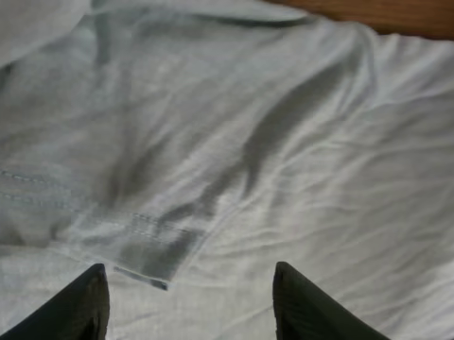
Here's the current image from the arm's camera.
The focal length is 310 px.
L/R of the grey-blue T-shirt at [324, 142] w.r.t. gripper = right
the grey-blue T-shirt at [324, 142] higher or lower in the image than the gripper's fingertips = higher
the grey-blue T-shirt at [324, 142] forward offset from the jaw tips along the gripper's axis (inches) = 2.7
